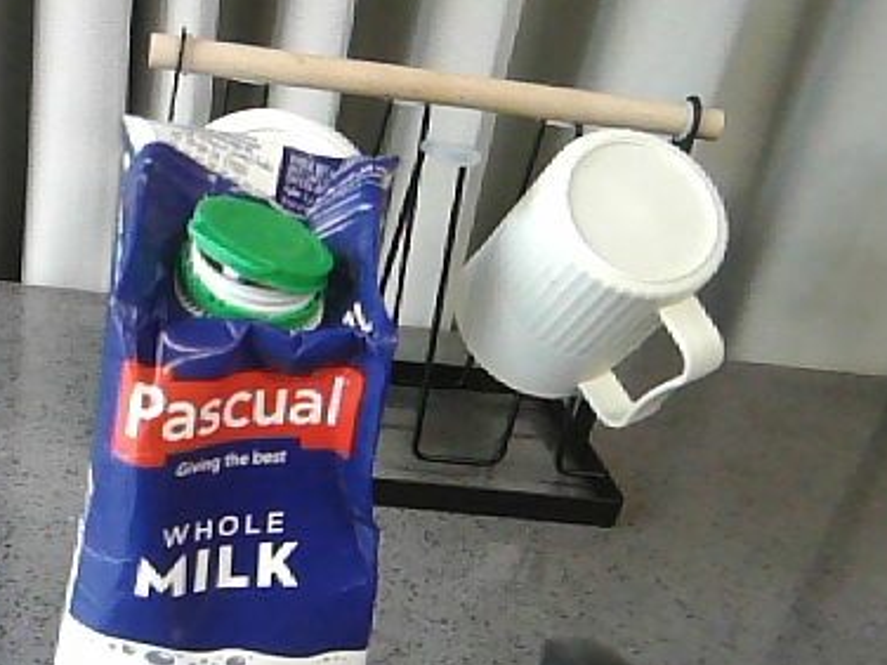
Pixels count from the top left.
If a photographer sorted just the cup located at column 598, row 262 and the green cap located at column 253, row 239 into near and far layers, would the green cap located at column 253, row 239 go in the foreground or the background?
The foreground
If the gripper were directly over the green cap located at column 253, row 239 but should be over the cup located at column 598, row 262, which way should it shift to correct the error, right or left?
Right
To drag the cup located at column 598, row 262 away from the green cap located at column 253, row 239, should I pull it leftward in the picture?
No
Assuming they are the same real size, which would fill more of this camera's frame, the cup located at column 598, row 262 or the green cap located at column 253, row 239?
The green cap
